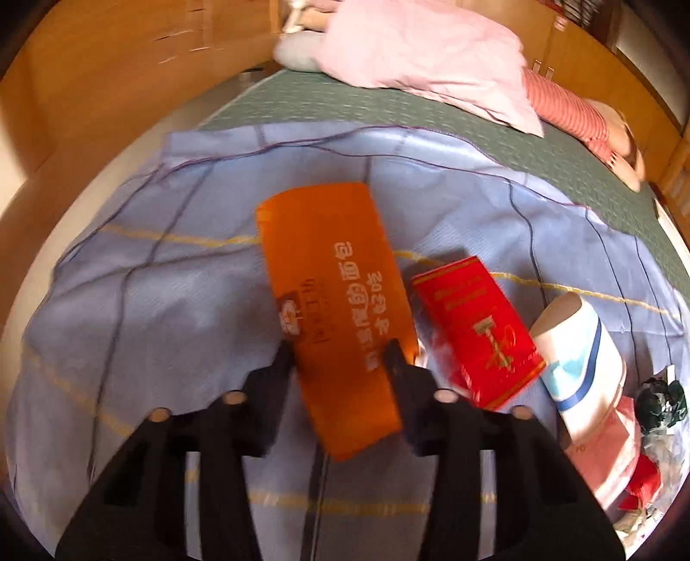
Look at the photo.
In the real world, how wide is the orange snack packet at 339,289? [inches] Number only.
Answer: 2.5
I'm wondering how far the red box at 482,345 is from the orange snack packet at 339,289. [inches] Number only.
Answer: 3.2
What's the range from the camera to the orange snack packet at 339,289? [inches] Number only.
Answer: 4.8
